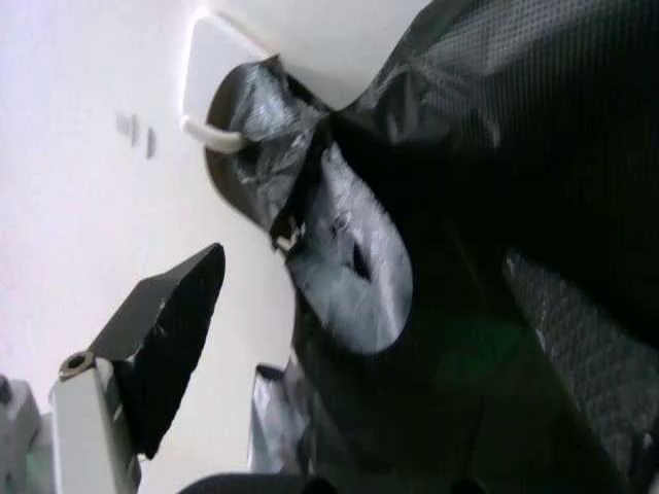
Prompt: What distance separates the white wall hook @ 212,62 from the camera? [cm] Return JSON.
Response: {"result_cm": 18.0}

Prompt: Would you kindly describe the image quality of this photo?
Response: The photo is somewhat soft and grainy, with the dark areas lacking detail.

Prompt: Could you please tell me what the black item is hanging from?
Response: A white hook

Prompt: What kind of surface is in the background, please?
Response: A plain, whitish surface with a few grey marks

